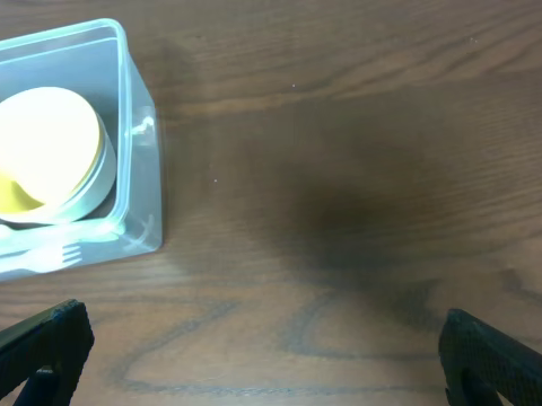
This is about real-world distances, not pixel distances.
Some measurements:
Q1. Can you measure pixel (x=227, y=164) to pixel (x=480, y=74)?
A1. Approximately 25.3 cm.

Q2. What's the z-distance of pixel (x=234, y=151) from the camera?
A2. Approximately 34.5 cm.

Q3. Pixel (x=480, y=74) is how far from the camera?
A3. Approximately 35.0 cm.

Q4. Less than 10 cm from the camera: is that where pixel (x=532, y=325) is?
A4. No.

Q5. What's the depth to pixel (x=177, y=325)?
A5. Approximately 29.2 cm.

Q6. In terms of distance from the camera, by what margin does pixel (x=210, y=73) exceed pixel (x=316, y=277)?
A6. Approximately 8.8 cm.

